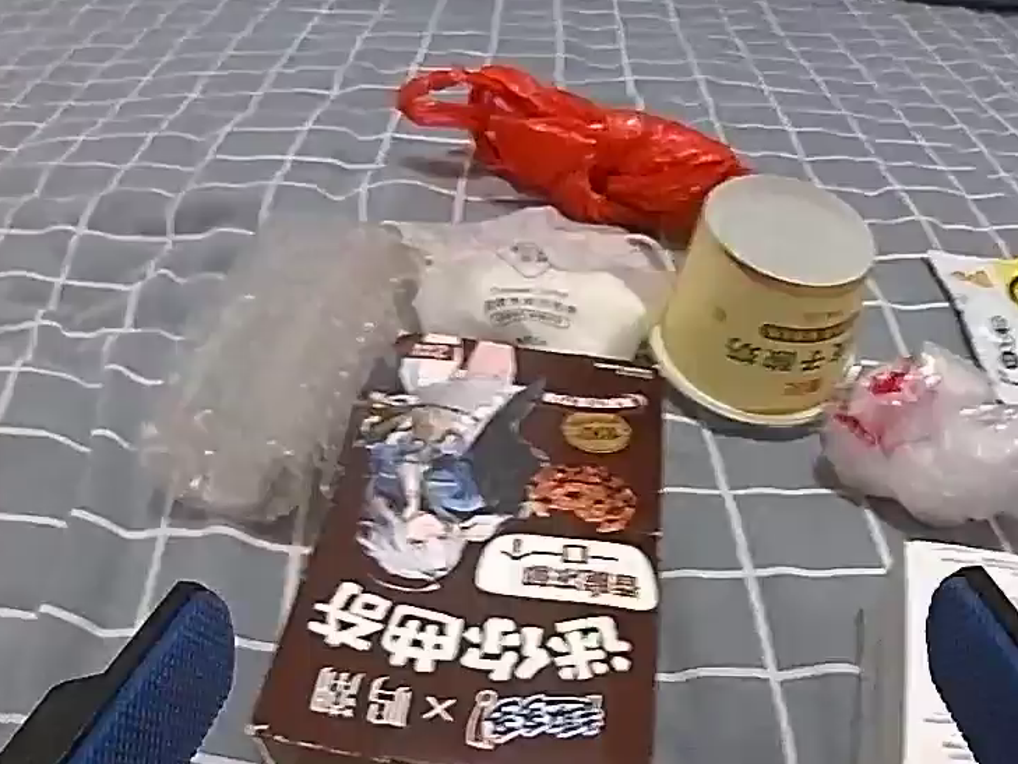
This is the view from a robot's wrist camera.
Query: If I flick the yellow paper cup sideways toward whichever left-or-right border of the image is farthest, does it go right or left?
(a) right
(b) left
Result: b
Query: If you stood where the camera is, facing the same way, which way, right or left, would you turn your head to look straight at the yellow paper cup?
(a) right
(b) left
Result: a
